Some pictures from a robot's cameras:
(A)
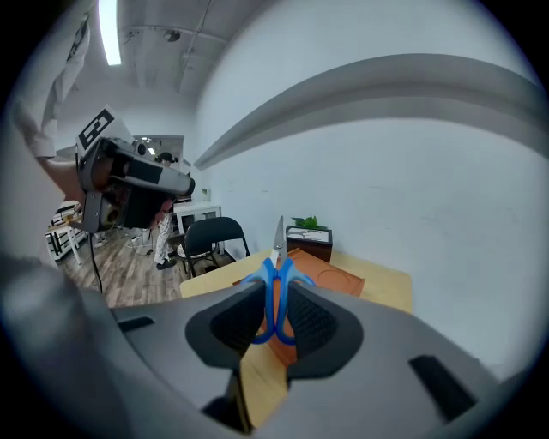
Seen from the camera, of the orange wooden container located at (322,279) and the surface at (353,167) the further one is the surface at (353,167).
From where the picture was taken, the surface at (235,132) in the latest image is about nine hundred seventy-nine millimetres away.
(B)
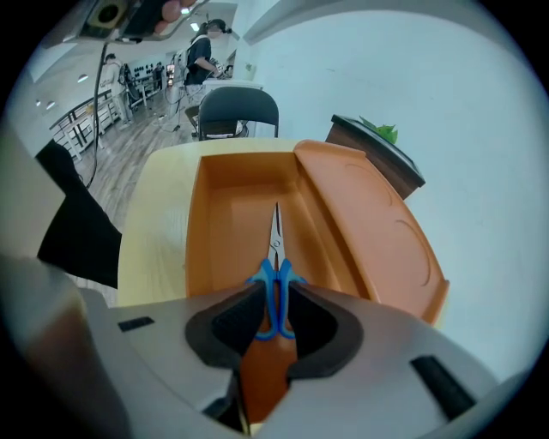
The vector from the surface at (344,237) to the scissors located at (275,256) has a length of seventy-three millimetres.
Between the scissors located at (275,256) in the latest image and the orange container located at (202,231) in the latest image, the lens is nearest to the orange container.
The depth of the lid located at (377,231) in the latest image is one hundred fourteen millimetres.
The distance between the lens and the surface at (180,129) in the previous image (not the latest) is two thousand thirty-five millimetres.
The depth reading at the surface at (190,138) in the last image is one thousand five hundred thirty-nine millimetres.
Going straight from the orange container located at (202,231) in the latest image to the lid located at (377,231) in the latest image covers one hundred seventy-nine millimetres.
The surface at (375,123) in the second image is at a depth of three hundred sixteen millimetres.
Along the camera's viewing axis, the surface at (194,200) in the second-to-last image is two thousand six hundred eleven millimetres out.
